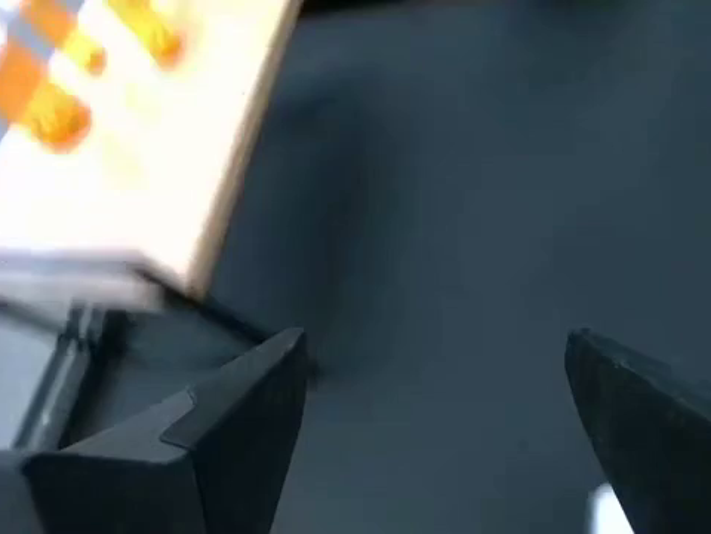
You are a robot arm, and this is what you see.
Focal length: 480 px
Q: Depth to the point at (88,246), please.
A: 267 millimeters.
Q: distance camera the point at (419,278)
A: 357 millimeters.
Q: How distant is the point at (419,278) from the point at (689,186)?
A: 199 millimeters.
